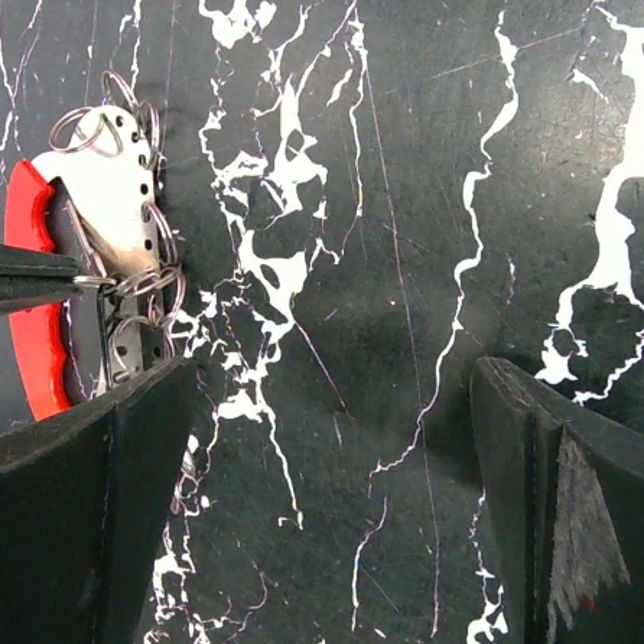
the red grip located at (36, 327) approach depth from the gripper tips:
2.5 inches
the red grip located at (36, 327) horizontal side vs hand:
left
